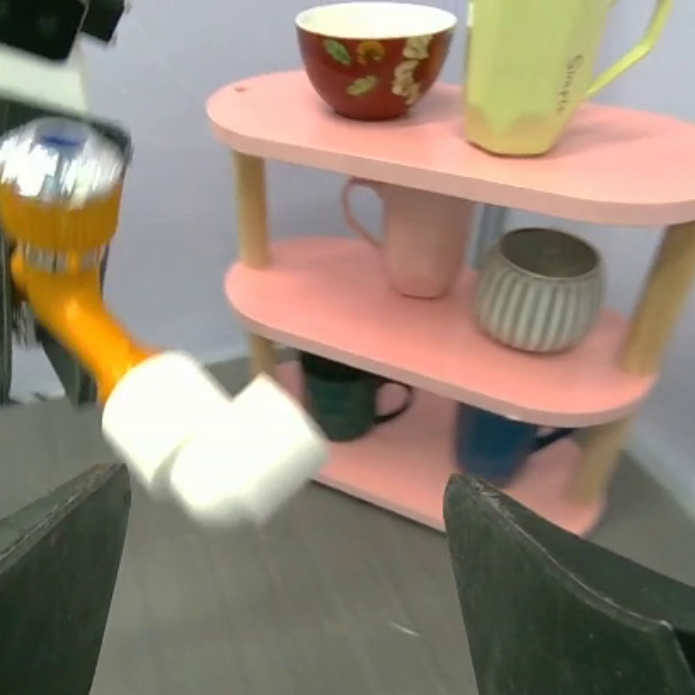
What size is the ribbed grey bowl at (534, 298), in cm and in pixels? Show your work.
Physical span ≈ 9.4 cm
Opposite edges: (479, 279), (602, 301)
Apparent span = √((602 − 479)² + (301 − 279)²) = 125 px
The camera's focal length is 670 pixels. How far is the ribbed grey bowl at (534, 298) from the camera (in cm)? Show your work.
Depth = focal length × physical span / apparent span = 670 × 9.4 / 125 = 50.4 cm
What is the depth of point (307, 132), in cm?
48.8
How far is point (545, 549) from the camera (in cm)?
9.6
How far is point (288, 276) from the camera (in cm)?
65.2
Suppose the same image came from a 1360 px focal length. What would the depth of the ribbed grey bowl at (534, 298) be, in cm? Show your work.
Depth = focal length × physical span / apparent span = 1360 × 9.4 / 125 = 102.3 cm
